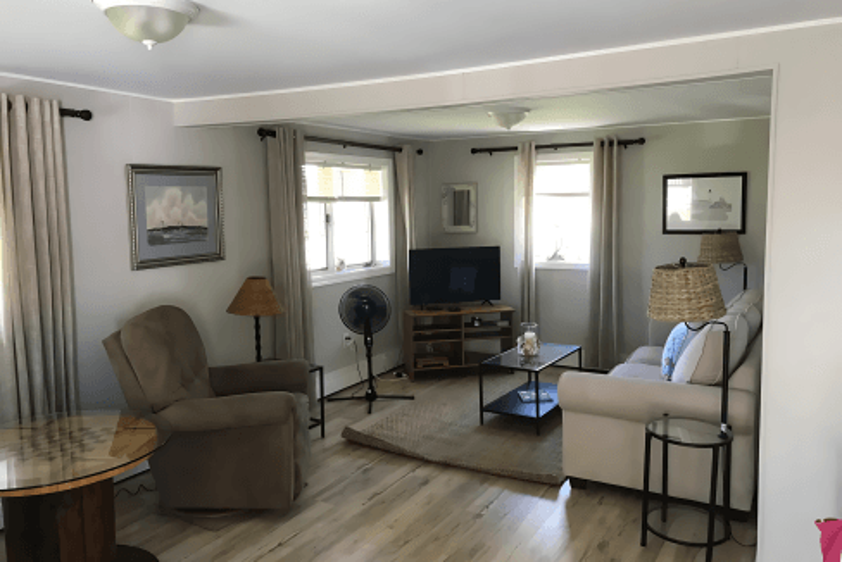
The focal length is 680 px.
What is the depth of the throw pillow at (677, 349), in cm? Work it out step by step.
Opposite edges: (687, 324), (661, 372)
True size ~ 32.4 cm
Apparent size = sqrt((687 - 661)**2 + (372 - 324)**2) = 55 px
Distance from the camera = focal length * true size / apparent size = 680 * 32.4 / 55 = 400.6 cm
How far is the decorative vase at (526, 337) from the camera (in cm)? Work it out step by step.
Opposite edges: (528, 322), (528, 357)
True size ~ 26.0 cm
Apparent size = 357 - 322 = 35 px
Distance from the camera = focal length * true size / apparent size = 680 * 26.0 / 35 = 505.1 cm
